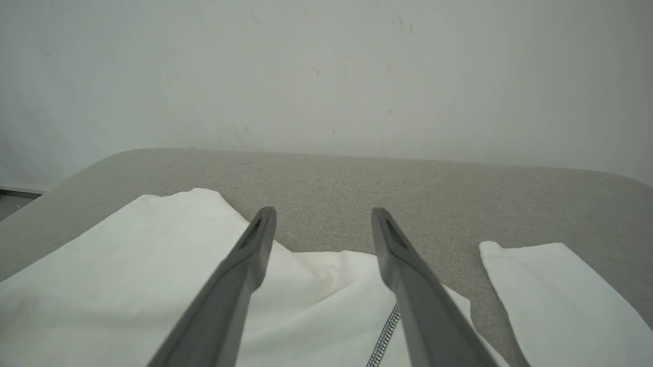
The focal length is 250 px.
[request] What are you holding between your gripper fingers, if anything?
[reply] Nothing is held between the gripper fingers, which are open.
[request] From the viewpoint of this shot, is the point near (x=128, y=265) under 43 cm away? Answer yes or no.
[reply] Yes
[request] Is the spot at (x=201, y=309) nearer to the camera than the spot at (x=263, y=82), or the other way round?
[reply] The spot at (x=201, y=309)
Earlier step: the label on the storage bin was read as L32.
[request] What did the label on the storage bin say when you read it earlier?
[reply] The storage bin's label said L32.
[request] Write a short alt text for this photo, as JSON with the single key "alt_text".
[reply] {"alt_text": "White fabric spread on a grey-brown surface in front of a pale wall, with two gripper fingers in the foreground"}
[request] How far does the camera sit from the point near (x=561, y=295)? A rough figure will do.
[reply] Around 22 cm
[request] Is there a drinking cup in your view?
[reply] No, there's no cup.
